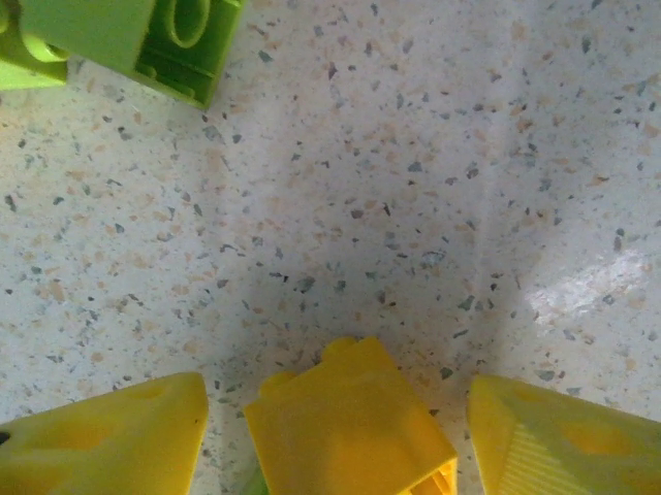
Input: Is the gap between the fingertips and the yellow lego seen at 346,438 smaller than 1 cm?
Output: no
